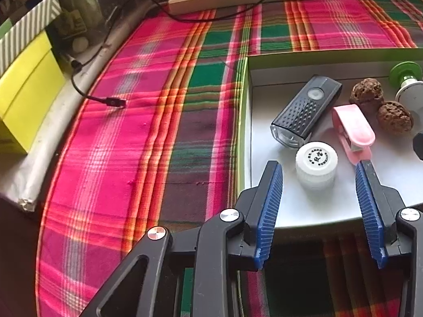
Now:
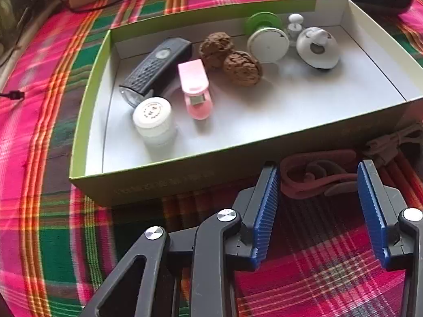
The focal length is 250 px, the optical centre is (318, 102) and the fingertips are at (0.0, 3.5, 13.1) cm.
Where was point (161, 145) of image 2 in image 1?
[320, 188]
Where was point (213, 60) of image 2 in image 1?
[368, 107]
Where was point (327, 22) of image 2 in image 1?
out of view
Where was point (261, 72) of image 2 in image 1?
[412, 123]
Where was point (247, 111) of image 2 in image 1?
[400, 160]
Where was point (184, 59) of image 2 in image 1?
[336, 101]
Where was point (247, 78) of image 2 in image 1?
[403, 130]
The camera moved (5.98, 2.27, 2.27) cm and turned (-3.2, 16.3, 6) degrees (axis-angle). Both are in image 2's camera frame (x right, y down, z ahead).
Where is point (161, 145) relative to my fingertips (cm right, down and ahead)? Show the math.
Match in image 1: (320, 188)
Lens distortion: too large to triangulate
Depth by eye ≈ 13.3 cm
Right of the camera ≈ -9.8 cm
Down from the camera ≈ 2.6 cm
Offset = (right, down, depth) − fingertips = (-9.8, 2.6, 13.3) − (0.0, 3.5, 13.1) = (-9.8, -0.9, 0.2) cm
If I closed now, would that point be between the fingertips? no
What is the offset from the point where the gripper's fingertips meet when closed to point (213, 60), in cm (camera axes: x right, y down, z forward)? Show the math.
Match in image 1: (368, 107)
Lens distortion: too large to triangulate
Depth by eye ≈ 17.0 cm
Right of the camera ≈ -7.6 cm
Down from the camera ≈ -3.1 cm
Offset = (right, down, depth) − fingertips = (-7.6, -3.1, 17.0) − (0.0, 3.5, 13.1) = (-7.6, -6.6, 3.9) cm
If I closed now, would that point be between the fingertips? no
